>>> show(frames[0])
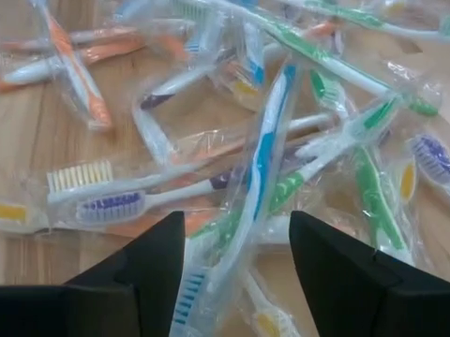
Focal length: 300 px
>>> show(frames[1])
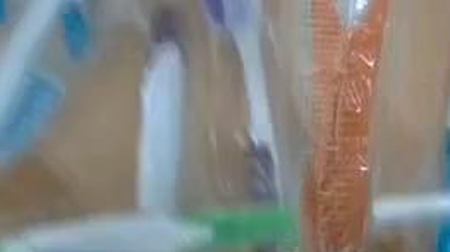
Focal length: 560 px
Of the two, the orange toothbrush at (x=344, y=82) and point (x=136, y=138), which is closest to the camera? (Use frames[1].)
the orange toothbrush at (x=344, y=82)

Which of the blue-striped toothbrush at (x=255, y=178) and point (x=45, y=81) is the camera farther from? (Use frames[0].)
point (x=45, y=81)

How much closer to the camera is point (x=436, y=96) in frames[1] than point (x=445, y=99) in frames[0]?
4.4 cm

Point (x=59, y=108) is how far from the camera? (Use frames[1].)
17.1 cm

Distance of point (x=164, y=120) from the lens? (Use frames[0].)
19.0 cm

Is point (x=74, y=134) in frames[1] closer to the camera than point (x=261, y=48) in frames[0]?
yep

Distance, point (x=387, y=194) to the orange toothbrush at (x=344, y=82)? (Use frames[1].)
10.6 cm

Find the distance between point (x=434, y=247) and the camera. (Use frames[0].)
15.1 cm

